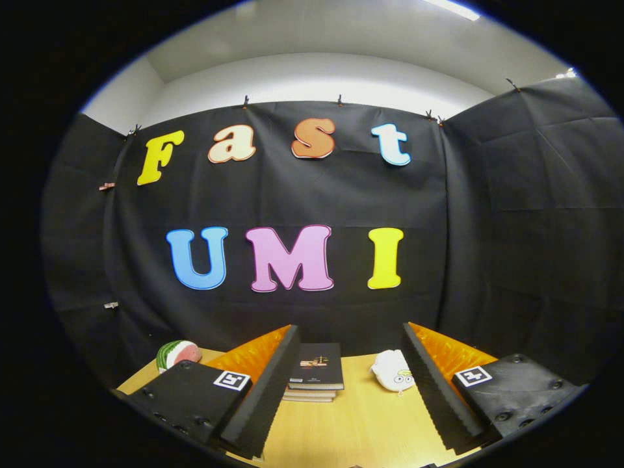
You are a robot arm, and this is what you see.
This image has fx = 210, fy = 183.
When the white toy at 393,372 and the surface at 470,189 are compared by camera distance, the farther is the surface at 470,189.
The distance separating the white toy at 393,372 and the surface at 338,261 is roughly 561 millimeters.
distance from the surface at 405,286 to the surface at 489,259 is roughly 432 millimeters
